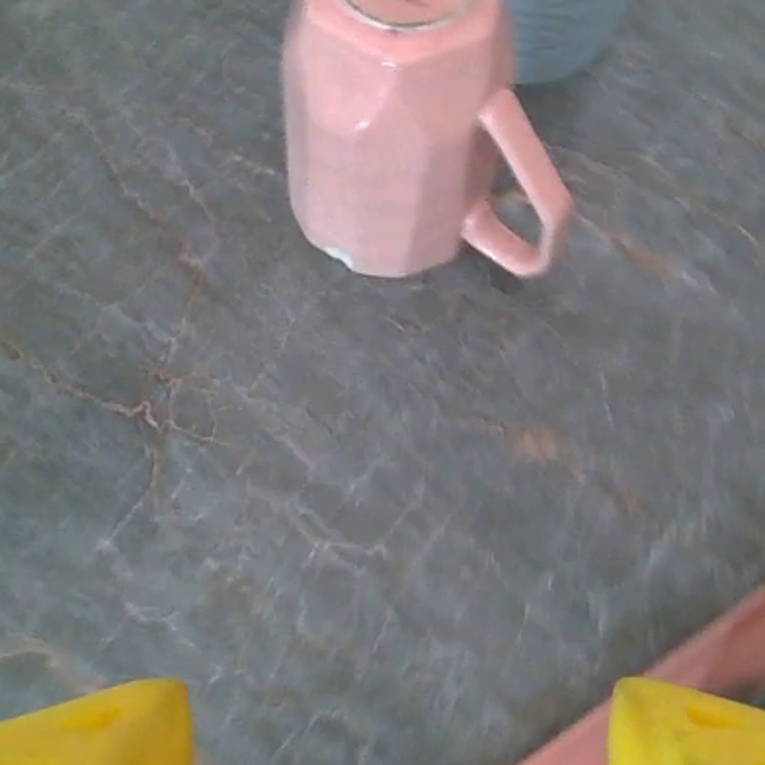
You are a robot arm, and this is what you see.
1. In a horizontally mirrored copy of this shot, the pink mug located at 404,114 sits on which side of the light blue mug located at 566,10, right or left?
Right
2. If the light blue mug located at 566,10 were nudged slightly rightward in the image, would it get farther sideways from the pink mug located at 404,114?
Yes
